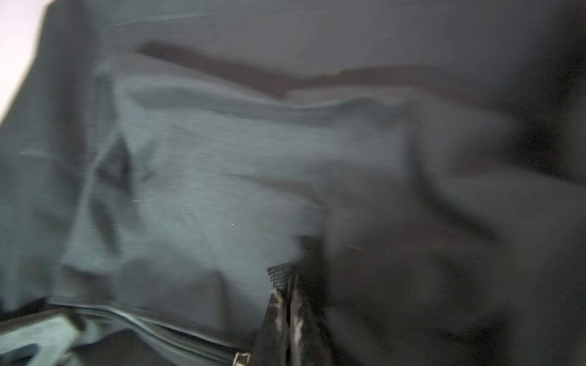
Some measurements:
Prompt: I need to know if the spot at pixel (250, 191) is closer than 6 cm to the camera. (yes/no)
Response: no

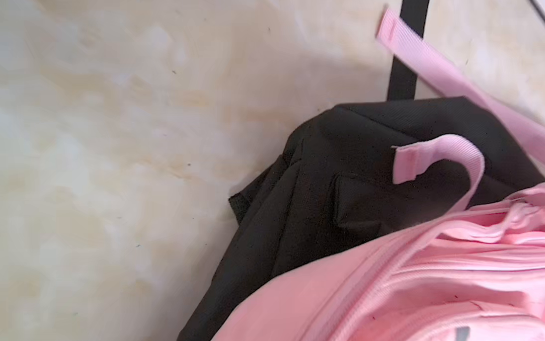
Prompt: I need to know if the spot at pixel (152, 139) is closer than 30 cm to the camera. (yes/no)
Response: yes

